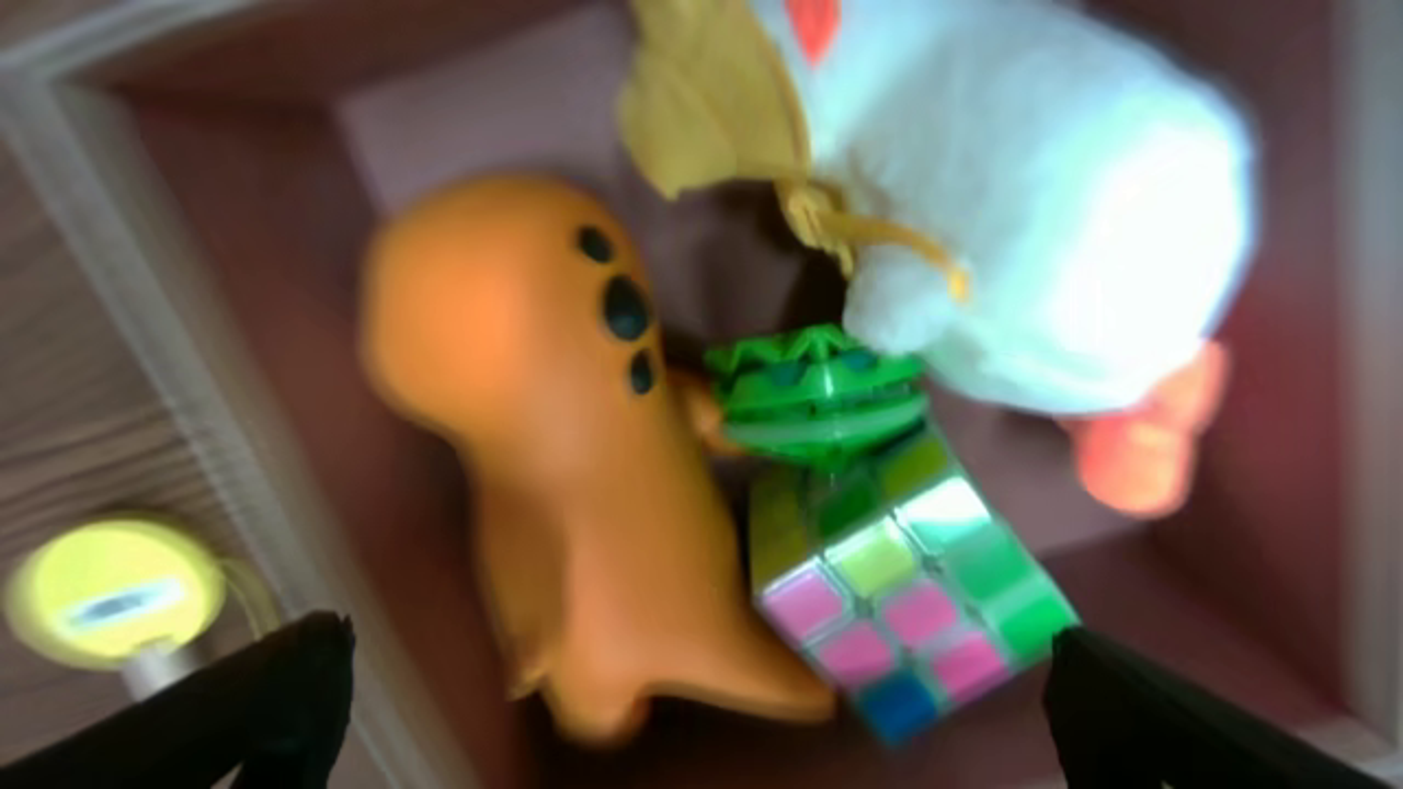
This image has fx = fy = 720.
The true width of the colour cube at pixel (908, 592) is 6 cm.
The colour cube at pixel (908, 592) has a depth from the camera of 16 cm.
